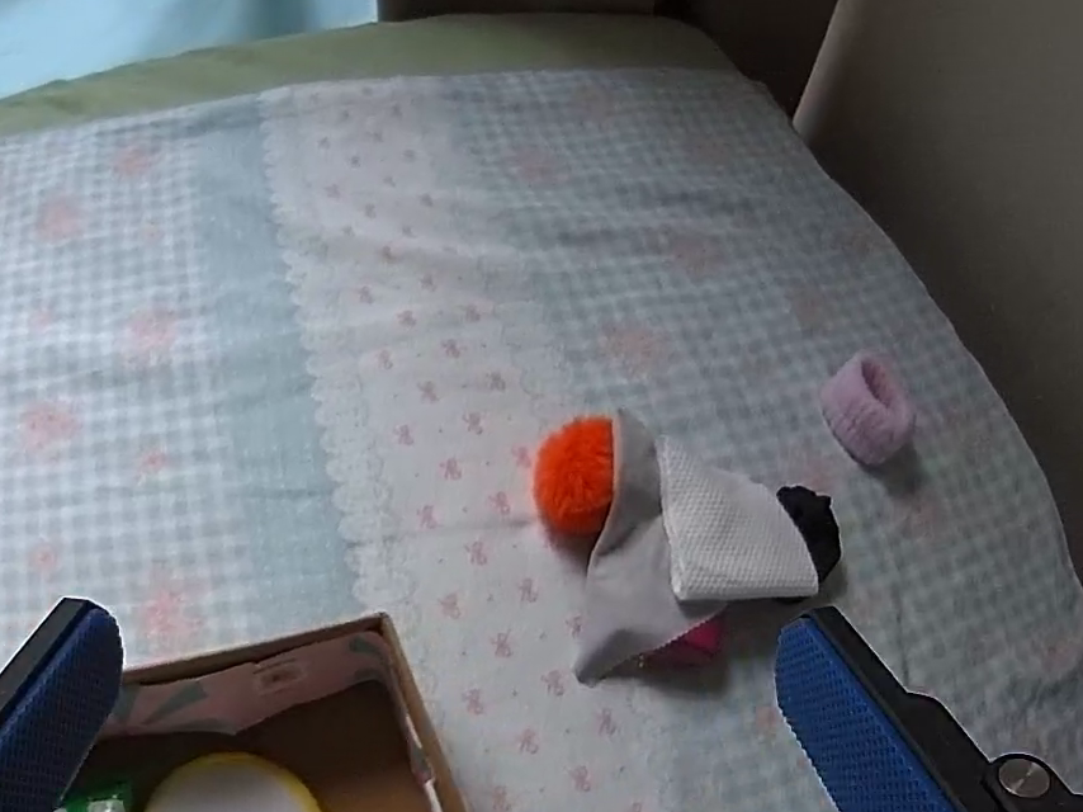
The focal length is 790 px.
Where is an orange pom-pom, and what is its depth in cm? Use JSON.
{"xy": [575, 461], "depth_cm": 46.4}
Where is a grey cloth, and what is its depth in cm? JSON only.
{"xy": [630, 609], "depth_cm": 43.3}
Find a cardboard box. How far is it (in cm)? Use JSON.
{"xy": [321, 700], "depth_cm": 42.1}
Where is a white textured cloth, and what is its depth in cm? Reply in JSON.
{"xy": [737, 547], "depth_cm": 43.6}
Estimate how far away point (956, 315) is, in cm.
76.2
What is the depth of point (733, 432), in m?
0.539
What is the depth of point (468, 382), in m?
0.553
